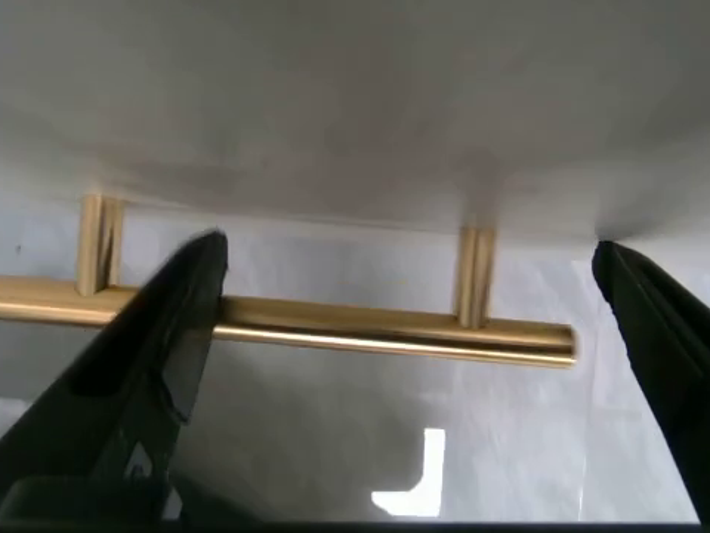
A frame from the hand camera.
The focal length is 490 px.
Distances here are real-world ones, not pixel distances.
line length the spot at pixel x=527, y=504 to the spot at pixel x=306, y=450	25.6cm
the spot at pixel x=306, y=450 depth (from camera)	54.6cm
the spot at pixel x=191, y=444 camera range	55.7cm
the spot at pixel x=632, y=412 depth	53.1cm
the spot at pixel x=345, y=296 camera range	54.8cm
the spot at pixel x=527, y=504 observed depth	53.4cm
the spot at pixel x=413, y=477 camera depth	53.8cm
